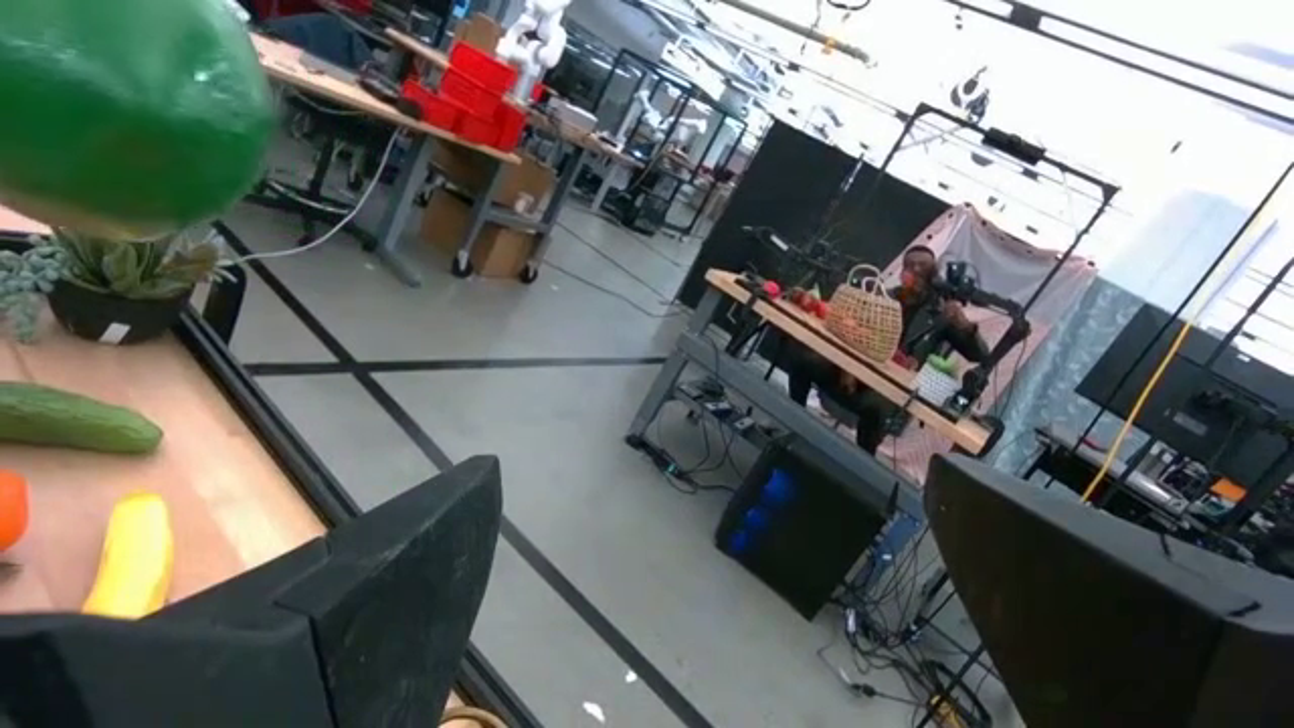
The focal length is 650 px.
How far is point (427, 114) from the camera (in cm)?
276.8
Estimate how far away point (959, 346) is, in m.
2.516
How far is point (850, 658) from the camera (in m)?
2.237
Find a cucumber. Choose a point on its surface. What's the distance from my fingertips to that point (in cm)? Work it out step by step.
Where the fingertips would meet: pixel (713, 478), depth ≈ 10.9 cm
Cucumber: pixel (55, 417), depth ≈ 42.1 cm
Ahead = object depth − fingertip depth = 42.1 − 10.9 = 31.2 cm
Right of the fingertips ≈ -39.9 cm
Down from the fingertips ≈ 1.4 cm
Distance = √(ahead² + right² + down²) = √(31.2² + (-39.9)² + 1.4²) = 50.7 cm
